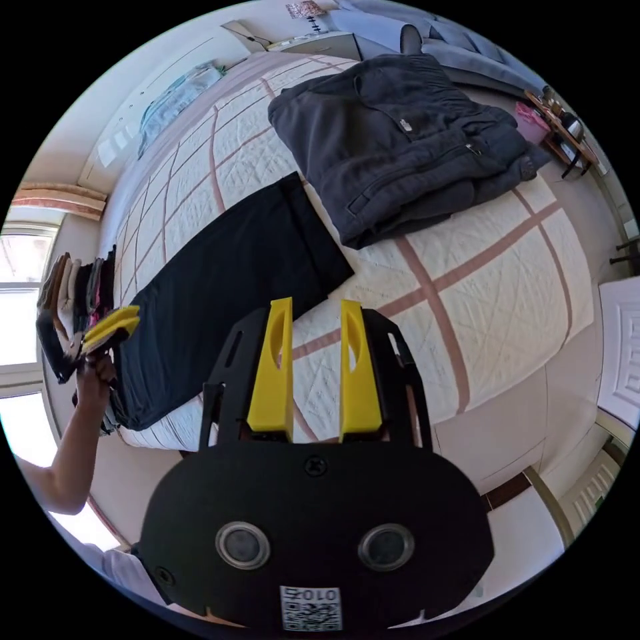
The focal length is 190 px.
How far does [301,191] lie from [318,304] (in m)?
0.159

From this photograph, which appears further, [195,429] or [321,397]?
[195,429]

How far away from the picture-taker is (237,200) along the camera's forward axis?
24.7 cm

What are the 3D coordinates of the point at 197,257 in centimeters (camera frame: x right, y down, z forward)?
(-22.0, -12.4, 27.3)

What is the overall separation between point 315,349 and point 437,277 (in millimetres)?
157

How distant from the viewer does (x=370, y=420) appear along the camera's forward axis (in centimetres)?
6.2

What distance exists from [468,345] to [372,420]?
16.9 centimetres

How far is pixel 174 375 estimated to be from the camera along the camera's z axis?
0.306 metres

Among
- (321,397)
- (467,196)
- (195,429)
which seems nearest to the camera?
(467,196)

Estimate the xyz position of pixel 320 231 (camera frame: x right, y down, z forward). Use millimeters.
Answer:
(-1, -114, 206)

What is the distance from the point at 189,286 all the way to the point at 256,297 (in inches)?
6.34

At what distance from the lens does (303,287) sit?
0.214 meters

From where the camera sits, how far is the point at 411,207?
0.136 m

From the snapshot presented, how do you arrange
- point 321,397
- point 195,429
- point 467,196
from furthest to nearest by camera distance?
point 195,429 > point 321,397 > point 467,196

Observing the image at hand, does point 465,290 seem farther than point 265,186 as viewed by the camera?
No

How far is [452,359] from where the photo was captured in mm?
167

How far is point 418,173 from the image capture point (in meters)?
0.123

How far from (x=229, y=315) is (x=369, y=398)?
0.241 meters

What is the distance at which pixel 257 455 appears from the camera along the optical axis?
0.152ft

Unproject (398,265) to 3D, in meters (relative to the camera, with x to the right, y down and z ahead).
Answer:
(0.082, -0.066, 0.182)

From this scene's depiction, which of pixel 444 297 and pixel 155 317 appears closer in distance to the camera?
pixel 444 297

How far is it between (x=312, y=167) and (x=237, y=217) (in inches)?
5.66

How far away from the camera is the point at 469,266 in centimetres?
15.7
